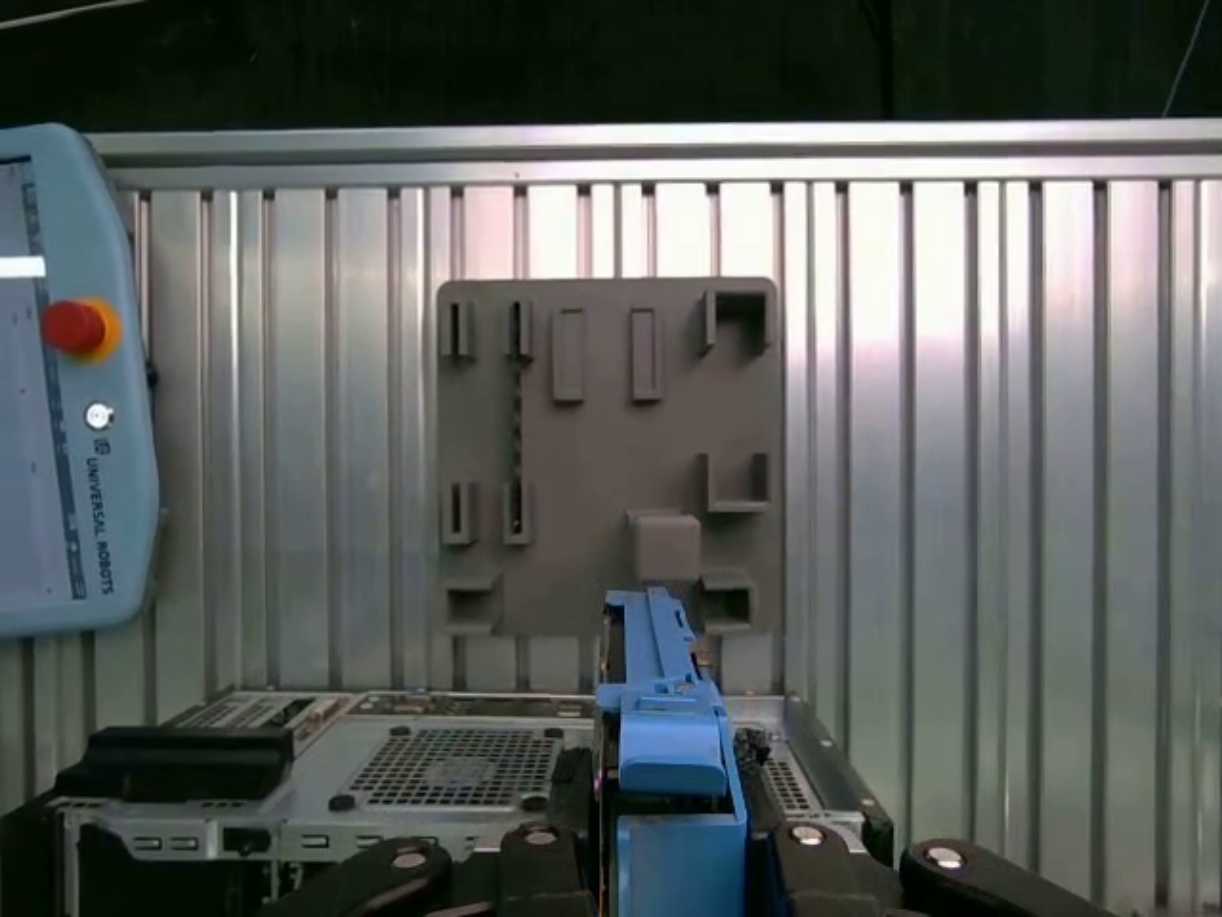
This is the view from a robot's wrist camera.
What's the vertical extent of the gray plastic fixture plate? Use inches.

It's 5.7 in tall.

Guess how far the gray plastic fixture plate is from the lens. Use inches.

Estimated at 17.9 in.

